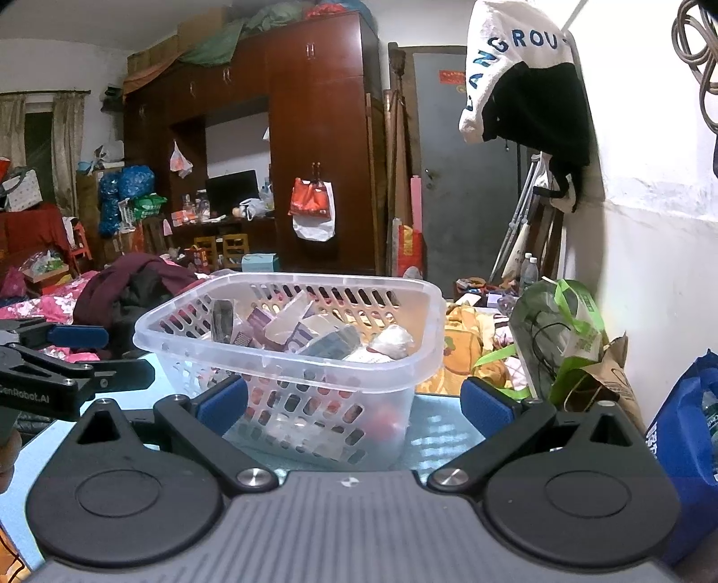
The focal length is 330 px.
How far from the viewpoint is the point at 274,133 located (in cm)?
229.6

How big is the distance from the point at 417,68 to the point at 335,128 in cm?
83.8

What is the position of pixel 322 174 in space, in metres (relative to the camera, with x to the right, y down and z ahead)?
(-0.240, -0.911, 2.303)

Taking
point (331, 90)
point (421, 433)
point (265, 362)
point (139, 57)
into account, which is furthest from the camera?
point (139, 57)

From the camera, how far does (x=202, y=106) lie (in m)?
2.366

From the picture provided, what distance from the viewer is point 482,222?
2.400 meters

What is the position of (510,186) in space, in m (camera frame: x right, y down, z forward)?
(1.187, -0.869, 2.261)

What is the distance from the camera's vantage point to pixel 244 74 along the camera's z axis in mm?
2159

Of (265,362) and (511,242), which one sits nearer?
(265,362)

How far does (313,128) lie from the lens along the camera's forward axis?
7.213 feet

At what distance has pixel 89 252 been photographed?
2.641 meters

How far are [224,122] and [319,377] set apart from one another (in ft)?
11.512

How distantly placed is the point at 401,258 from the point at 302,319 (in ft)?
7.291

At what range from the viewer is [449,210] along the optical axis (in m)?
2.438

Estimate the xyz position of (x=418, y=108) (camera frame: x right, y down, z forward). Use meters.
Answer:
(0.481, -1.457, 2.215)

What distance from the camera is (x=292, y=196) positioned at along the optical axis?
7.787ft

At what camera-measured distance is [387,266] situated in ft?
8.445

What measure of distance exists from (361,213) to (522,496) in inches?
92.95

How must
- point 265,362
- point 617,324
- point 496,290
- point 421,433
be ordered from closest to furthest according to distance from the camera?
point 265,362 → point 421,433 → point 617,324 → point 496,290

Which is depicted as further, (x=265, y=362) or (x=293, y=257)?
(x=293, y=257)

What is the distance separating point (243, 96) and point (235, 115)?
1.611 feet

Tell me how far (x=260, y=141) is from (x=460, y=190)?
190.8cm

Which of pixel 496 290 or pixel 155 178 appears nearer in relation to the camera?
pixel 496 290
